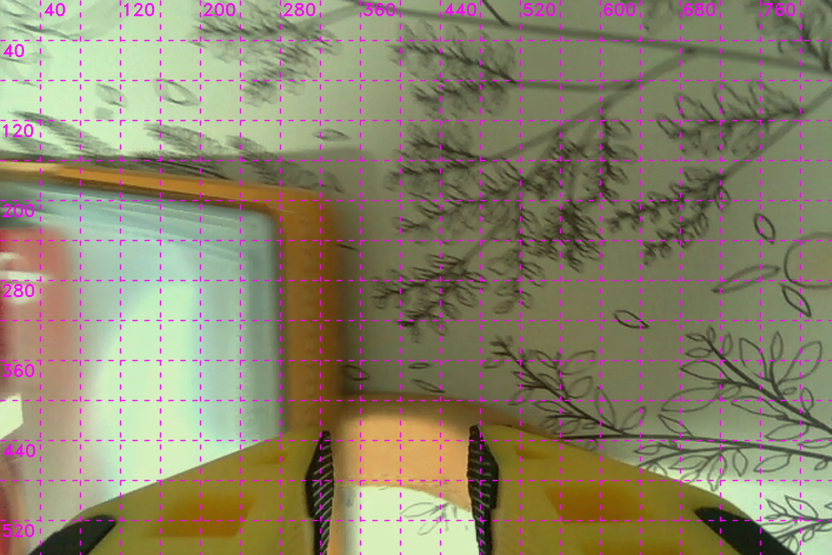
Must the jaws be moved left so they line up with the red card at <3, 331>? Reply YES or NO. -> YES
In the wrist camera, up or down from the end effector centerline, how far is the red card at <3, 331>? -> 13 mm up
